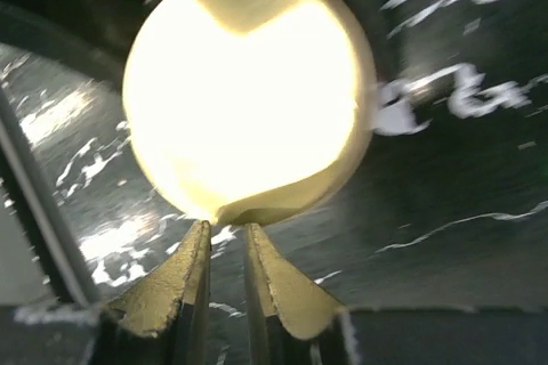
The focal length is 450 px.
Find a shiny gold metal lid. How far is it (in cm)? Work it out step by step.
Location: (248, 82)
Edges: (123, 95), (372, 95)
Apparent size = 372 - 123 = 249 px
True size ≈ 8.2 cm
Depth = focal length * true size / apparent size = 450 * 8.2 / 249 = 14.8 cm
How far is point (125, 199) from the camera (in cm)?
25.5
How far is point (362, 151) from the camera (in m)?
0.14
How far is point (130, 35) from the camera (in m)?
0.18
